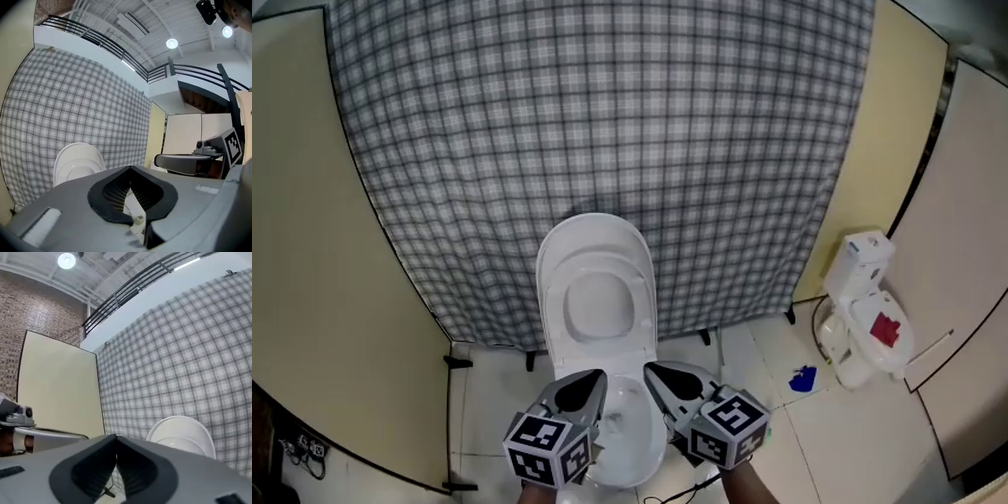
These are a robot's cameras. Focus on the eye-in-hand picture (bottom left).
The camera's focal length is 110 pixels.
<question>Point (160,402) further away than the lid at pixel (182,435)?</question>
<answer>yep</answer>
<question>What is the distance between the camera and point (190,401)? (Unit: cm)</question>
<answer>roughly 60.1cm</answer>
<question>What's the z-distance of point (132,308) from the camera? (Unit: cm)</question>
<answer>roughly 181.7cm</answer>
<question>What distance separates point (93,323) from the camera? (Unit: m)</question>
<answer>roughly 2.971m</answer>
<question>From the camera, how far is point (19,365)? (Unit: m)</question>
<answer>roughly 0.619m</answer>
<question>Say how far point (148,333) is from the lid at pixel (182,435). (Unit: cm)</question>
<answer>roughly 74.8cm</answer>
